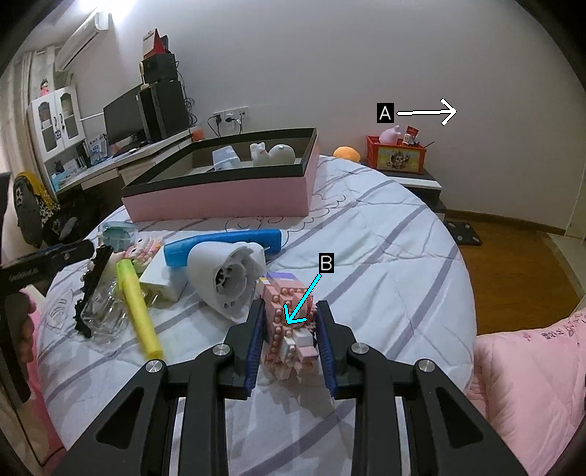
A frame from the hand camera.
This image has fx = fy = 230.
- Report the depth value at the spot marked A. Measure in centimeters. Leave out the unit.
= 91.9
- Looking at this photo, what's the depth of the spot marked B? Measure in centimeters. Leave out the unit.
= 10.1
